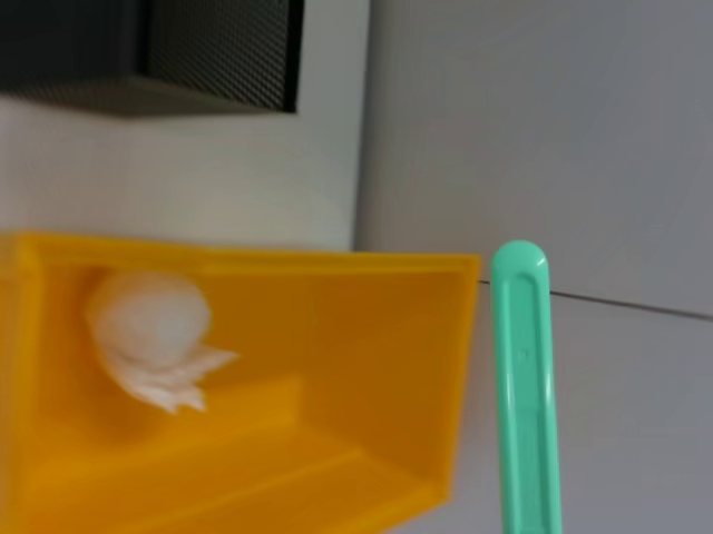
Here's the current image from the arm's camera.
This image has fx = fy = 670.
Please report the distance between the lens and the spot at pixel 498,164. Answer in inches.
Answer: Depth: 16.0 in.
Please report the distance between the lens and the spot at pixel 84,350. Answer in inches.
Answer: Depth: 12.7 in.
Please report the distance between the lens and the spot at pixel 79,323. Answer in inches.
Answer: Depth: 12.5 in.
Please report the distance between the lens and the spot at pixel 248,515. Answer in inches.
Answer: Depth: 12.6 in.
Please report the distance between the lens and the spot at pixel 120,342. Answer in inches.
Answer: Depth: 11.6 in.
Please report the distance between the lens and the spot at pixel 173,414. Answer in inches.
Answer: Depth: 14.3 in.
